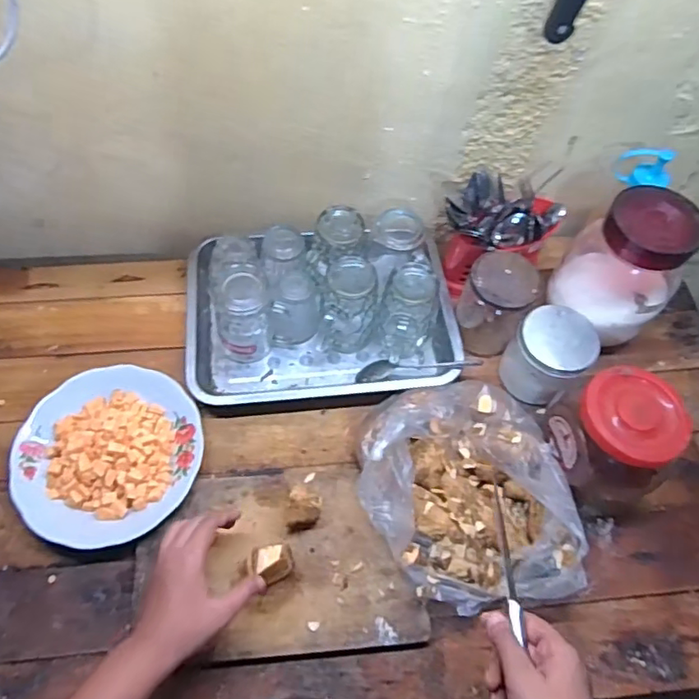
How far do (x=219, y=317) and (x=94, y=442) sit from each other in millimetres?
203

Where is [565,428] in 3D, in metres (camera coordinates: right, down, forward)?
(0.238, 0.085, 0.652)

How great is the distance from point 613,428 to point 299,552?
35.5 centimetres

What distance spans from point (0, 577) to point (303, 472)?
0.344 meters

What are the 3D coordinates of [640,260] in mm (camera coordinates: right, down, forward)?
(324, -102, 651)

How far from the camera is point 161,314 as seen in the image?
2.541 ft

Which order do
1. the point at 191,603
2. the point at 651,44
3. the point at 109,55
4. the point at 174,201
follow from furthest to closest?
the point at 174,201 > the point at 651,44 > the point at 109,55 > the point at 191,603

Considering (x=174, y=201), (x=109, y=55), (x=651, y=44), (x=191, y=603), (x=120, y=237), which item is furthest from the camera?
(x=120, y=237)

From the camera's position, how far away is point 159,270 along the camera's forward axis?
79.1 cm

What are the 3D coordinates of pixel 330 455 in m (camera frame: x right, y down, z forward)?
(-0.024, 0.127, 0.698)

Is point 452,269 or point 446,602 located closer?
point 446,602

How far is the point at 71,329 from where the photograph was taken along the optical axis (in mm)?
753

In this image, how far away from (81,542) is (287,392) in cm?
28.1

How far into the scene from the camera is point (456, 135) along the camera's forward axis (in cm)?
70.2

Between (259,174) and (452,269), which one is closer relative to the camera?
(259,174)

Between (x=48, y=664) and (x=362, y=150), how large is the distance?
2.169ft

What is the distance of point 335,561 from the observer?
62.9 centimetres

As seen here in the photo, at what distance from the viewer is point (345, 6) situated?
542 millimetres

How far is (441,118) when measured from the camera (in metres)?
0.677

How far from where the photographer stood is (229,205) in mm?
731

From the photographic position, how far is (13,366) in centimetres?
71.5

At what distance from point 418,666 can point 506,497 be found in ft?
0.667
